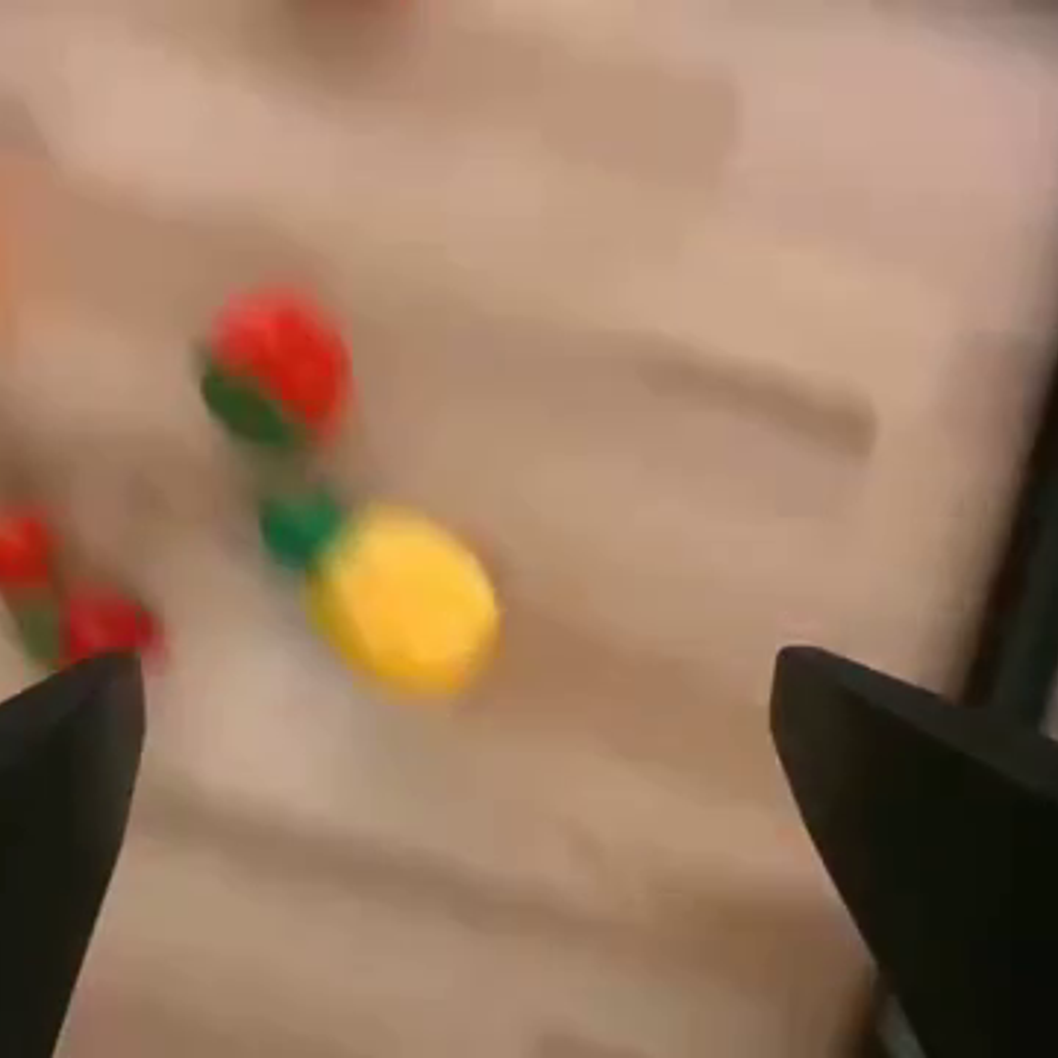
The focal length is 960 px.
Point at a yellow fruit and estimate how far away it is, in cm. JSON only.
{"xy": [404, 601], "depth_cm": 26.1}
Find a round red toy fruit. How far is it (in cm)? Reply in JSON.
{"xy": [10, 539], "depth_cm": 28.7}
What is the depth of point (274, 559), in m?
0.30
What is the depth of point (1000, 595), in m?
0.30
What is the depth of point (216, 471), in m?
0.30
